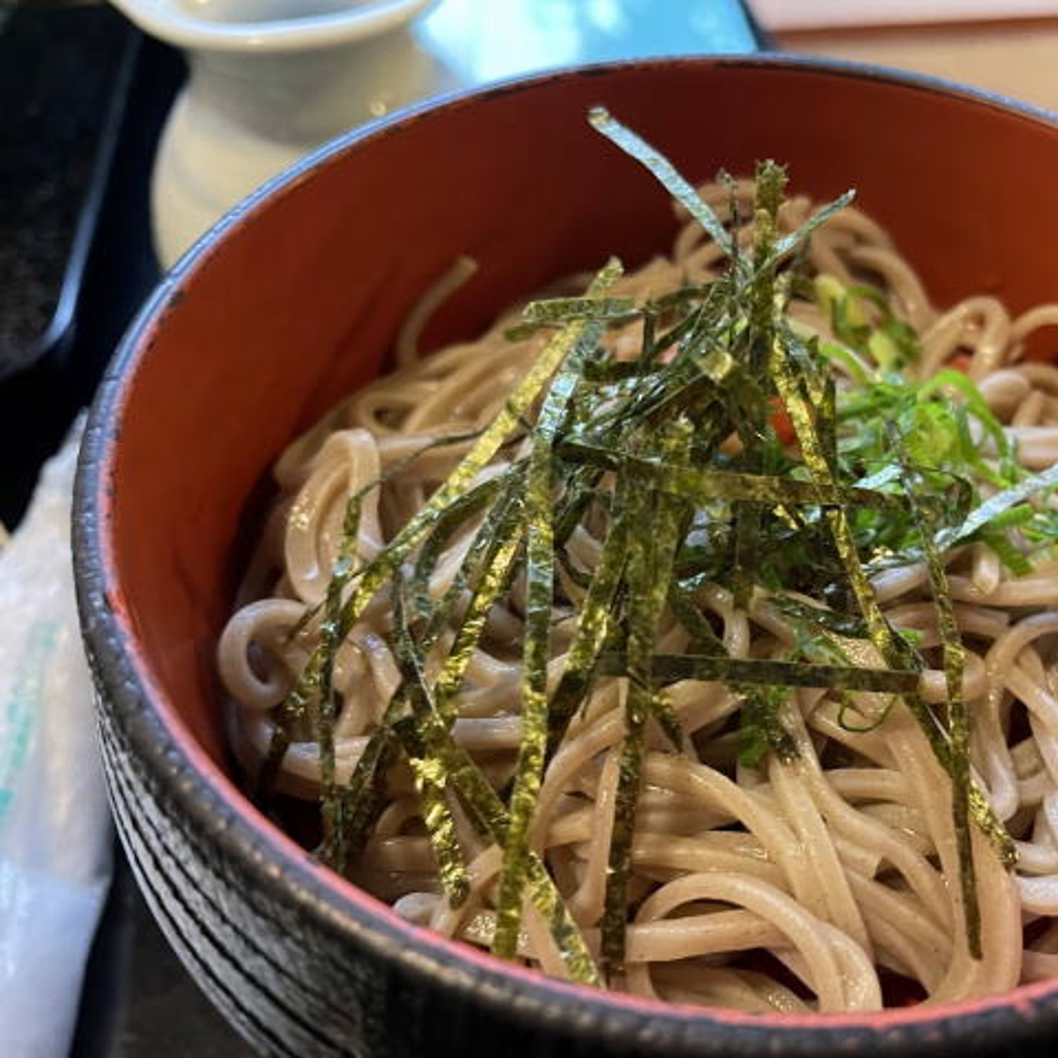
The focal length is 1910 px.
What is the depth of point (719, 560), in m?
0.228
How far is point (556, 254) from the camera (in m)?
0.294
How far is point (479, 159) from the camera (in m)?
0.273
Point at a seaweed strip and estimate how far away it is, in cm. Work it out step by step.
Location: (534, 640)
Edges: (508, 957), (591, 322)
Size in the image = √((591 − 508)² + (957 − 322)²) = 640 px
Real size ≈ 7.0 cm
Distance from the camera = focal length × real size / size in the image = 1910 × 7.0 / 640 = 20.9 cm
